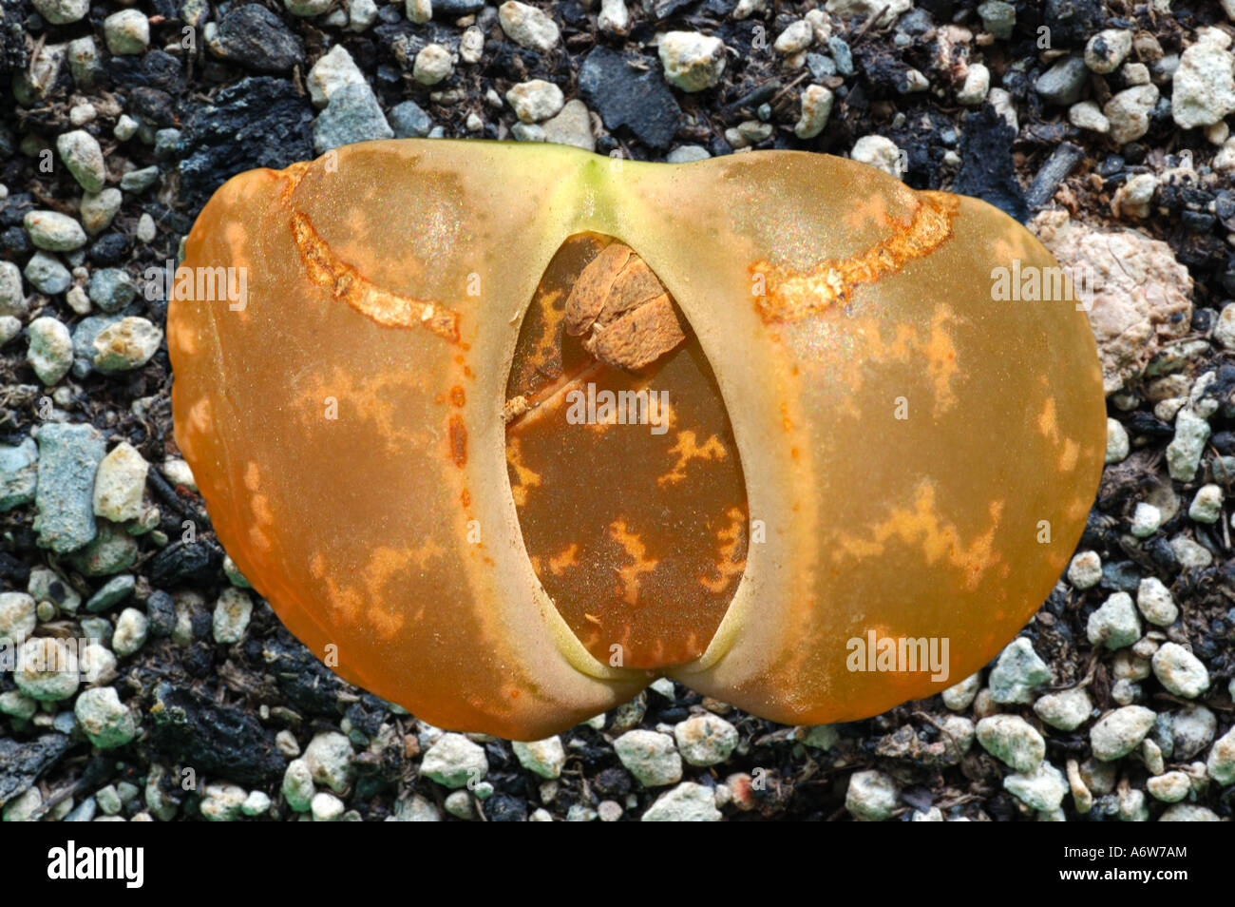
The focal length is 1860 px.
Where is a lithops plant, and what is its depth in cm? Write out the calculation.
Location: (665, 495)
Edge pixels: (176, 392), (1102, 458)
Size in the image = √((1102 - 176)² + (458 - 392)²) = 928 px
Physical size ≈ 3.0 cm
Depth = focal length · physical size / size in the image = 1860 · 3.0 / 928 = 6.0 cm
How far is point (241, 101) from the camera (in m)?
0.076
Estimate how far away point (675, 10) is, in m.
0.076
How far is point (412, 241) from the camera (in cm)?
6.0
